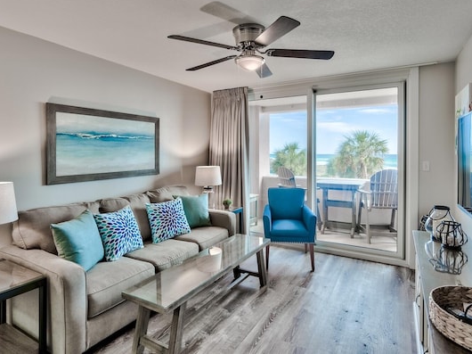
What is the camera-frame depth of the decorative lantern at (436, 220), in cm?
217.0
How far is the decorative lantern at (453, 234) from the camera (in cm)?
187.8
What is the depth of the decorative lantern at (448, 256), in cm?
184.4
